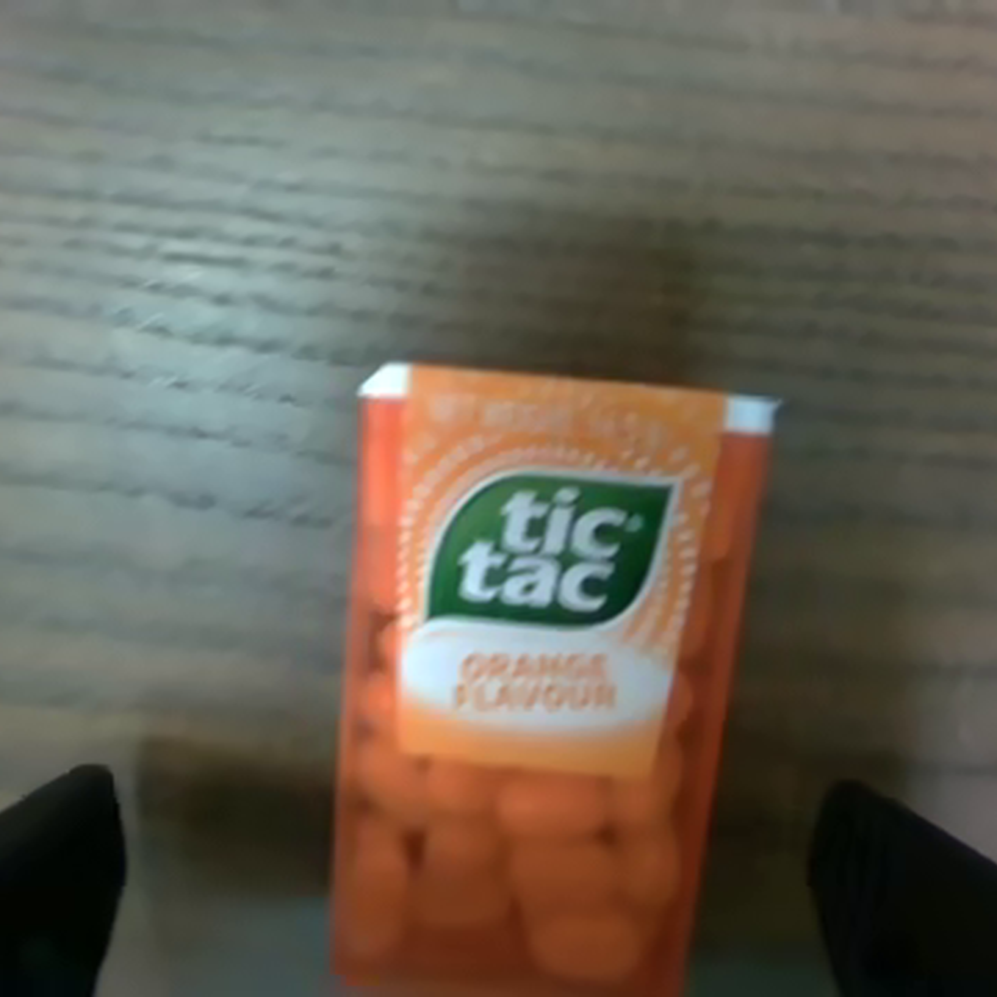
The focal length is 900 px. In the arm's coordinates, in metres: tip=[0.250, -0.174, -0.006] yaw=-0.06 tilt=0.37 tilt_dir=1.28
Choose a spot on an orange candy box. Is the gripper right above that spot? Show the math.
Orange candy box: pixel (549, 666)
Spot straight below the gripper: (450, 833)
Offset right in the picture ≈ 0.008 m
Offset up in the picture ≈ 0.024 m
Picture right, in the arm's axes = (cos(yaw), sin(yaw)) = (cos(-0.06), sin(-0.06)) = (0.998, -0.060)
Picture up, in the arm's axes = (-sin(yaw), cos(yaw)) = (0.060, 0.998)
Move = offset right · picture right + offset up · picture up = 0.008 · (0.998, -0.060) + 0.024 · (0.060, 0.998) = (0.009, 0.023) m
New position = tip + move = (0.250, -0.174) + (0.009, 0.023) = (0.259, -0.151) m
Distance to move = √(0.009² + 0.023²) = 0.025 m
Lined up (within 0.02 m)? 0.025 ≥ 0.02, so no
